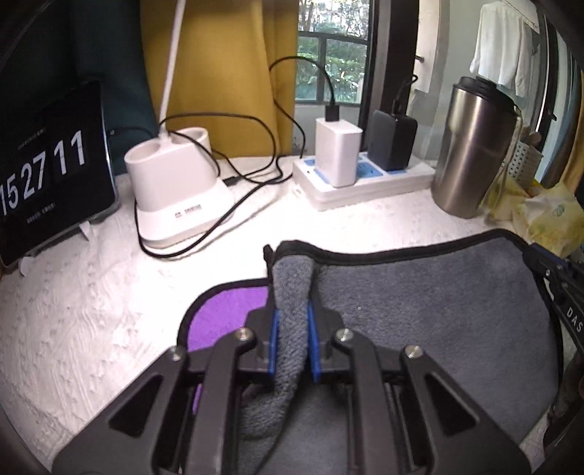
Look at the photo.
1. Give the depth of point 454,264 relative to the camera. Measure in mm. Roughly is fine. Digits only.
151
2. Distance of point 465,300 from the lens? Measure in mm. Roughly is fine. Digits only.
126
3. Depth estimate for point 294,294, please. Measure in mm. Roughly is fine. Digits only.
98
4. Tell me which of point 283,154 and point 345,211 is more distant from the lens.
point 283,154
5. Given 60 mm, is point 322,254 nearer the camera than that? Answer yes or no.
No
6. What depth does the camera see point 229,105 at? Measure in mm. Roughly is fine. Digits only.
194
